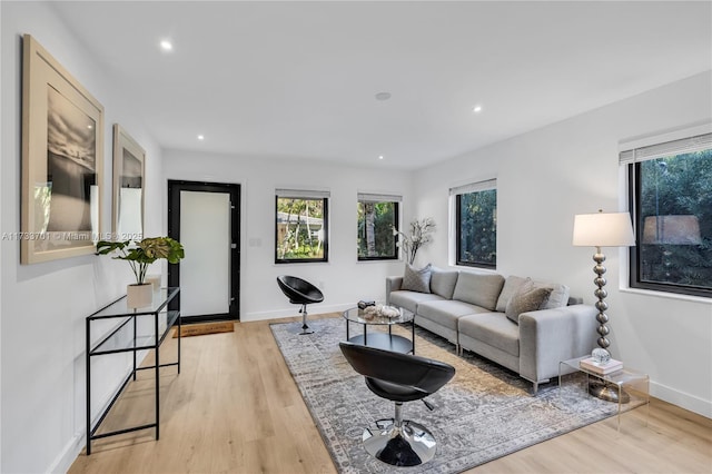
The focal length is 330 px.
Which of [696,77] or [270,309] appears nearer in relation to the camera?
[696,77]

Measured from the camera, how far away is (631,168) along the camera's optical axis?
2979 mm

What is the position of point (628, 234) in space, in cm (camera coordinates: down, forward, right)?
(-2, 259, 213)

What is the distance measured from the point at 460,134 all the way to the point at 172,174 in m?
3.87

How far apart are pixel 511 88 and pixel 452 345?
2759 mm

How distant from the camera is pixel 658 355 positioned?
271cm

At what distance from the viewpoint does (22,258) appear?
4.82ft

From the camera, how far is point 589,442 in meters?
2.12

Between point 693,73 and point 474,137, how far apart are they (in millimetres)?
1925

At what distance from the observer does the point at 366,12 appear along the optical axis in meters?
1.81

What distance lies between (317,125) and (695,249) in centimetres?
352

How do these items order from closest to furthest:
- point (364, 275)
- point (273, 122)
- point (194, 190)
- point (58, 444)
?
point (58, 444) < point (273, 122) < point (194, 190) < point (364, 275)

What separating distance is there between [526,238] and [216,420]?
362cm

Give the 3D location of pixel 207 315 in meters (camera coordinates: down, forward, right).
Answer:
(1.17, 4.93, -2.21)

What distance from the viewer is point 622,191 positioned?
2.99m

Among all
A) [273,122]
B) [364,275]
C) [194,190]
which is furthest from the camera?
[364,275]

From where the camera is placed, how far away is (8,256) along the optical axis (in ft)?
4.58

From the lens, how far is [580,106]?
10.2ft

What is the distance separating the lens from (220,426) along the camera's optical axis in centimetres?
228

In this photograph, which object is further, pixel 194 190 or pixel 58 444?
pixel 194 190

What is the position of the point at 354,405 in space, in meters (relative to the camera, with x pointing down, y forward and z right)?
(1.29, 2.54, -0.01)

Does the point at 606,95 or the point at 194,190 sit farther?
the point at 194,190

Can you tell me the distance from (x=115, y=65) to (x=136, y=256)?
138cm
